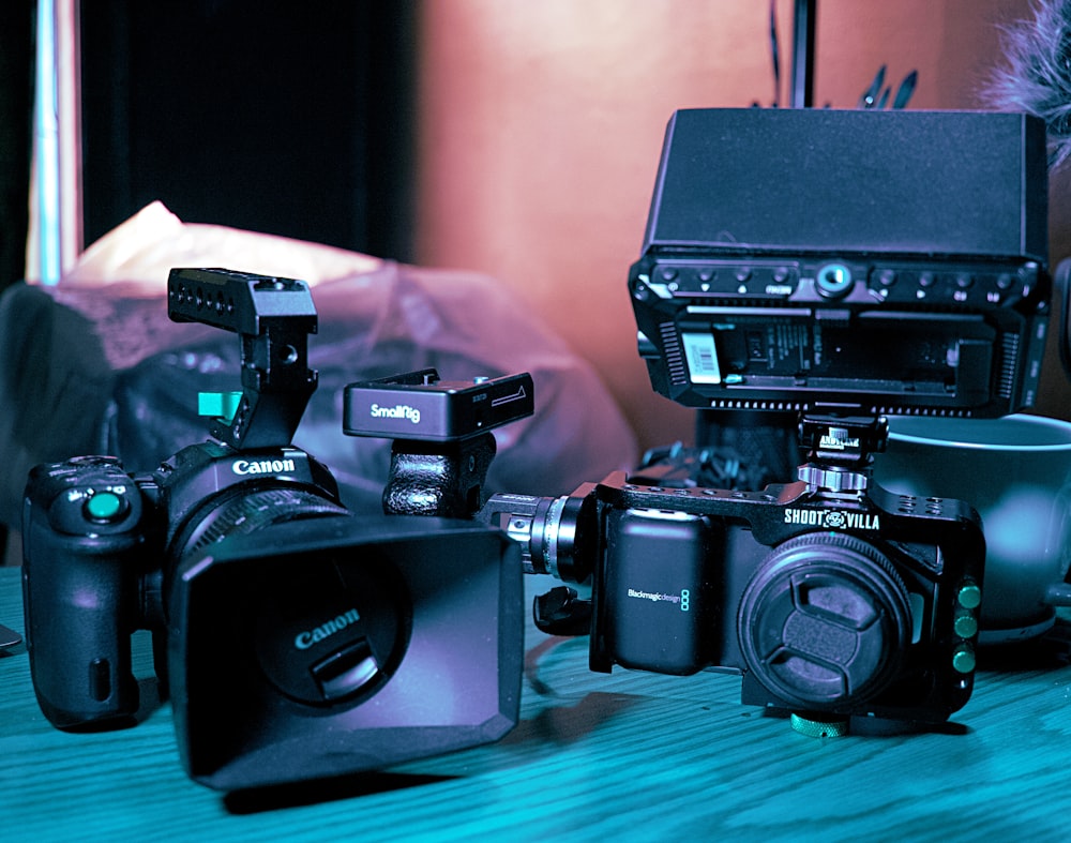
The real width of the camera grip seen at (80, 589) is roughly 1.7 inches.
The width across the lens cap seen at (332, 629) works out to 2.3 inches.
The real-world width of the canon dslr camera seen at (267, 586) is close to 6.5 inches.
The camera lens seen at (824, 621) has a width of 2.5 inches.
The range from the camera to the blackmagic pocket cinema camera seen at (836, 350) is 23.0 inches.
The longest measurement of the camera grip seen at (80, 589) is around 3.9 inches.
